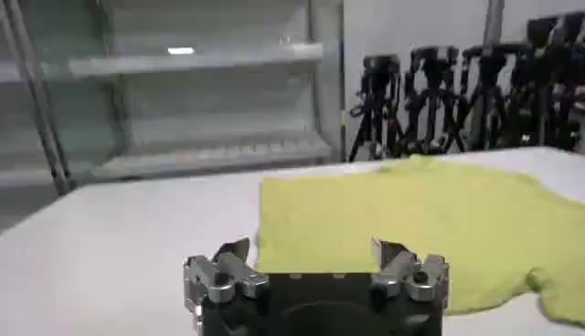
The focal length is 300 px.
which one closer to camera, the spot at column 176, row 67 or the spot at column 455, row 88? The spot at column 176, row 67.
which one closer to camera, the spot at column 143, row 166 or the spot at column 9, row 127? The spot at column 143, row 166.
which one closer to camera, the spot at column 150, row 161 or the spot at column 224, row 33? The spot at column 150, row 161.
